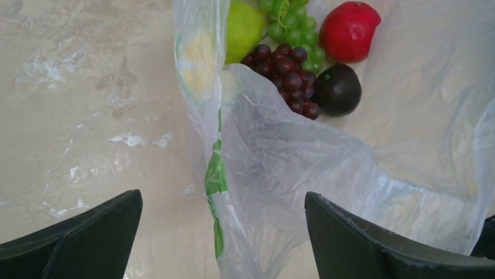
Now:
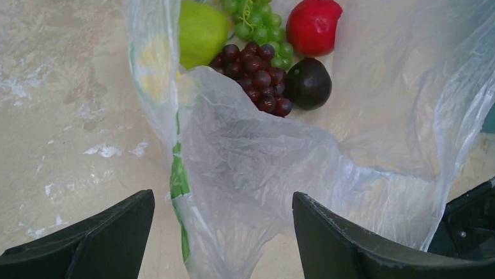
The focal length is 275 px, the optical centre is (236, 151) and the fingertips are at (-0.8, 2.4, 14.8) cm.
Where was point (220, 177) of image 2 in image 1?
[253, 177]
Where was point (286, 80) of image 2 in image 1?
[316, 85]
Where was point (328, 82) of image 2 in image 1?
[358, 90]
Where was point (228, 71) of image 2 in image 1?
[259, 71]
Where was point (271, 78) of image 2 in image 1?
[302, 81]
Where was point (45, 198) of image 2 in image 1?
[69, 180]
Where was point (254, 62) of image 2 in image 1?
[286, 64]
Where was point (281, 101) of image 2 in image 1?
[309, 105]
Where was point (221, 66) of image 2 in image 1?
[252, 65]
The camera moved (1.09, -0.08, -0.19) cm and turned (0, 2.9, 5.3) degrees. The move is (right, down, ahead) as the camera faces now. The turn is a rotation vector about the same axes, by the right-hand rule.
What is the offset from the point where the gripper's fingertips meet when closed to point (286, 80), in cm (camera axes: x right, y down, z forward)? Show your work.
Same point in image 1: (316, 85)
Lens distortion: small
With the camera's turn undone = (316, 85) rotated by (0, -2.9, -5.3) degrees = (295, 79)
Disparity in x = 295 - 286 = 9 px, too small to triangulate
Depth by eye ≈ 34.9 cm
Right of the camera = (x - centre x) × depth / focal length = (286 - 236) × 34.9 / 275 = 6.3 cm
Down from the camera = (y - centre y) × depth / focal length = (80 - 151) × 34.9 / 275 = -9.0 cm
From the fingertips = (right, down, depth) - fingertips = (6.3, -9.0, 34.9) - (-0.8, 2.4, 14.8) = (7.1, -11.4, 20.1) cm
Is that point where the fingertips would close? no
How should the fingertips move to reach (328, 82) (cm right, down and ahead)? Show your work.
Same point in image 1: (358, 90)
Lens distortion: small
With the camera's turn undone = (358, 90) rotated by (0, -2.9, -5.3) degrees = (336, 81)
Disparity in x = 336 - 328 = 8 px, too small to triangulate
Depth by eye ≈ 34.7 cm
Right of the camera = (x - centre x) × depth / focal length = (328 - 236) × 34.7 / 275 = 11.6 cm
Down from the camera = (y - centre y) × depth / focal length = (82 - 151) × 34.7 / 275 = -8.7 cm
From the fingertips = (right, down, depth) - fingertips = (11.6, -8.7, 34.7) - (-0.8, 2.4, 14.8) = (12.4, -11.1, 19.9) cm
Is that point where the fingertips would close? no
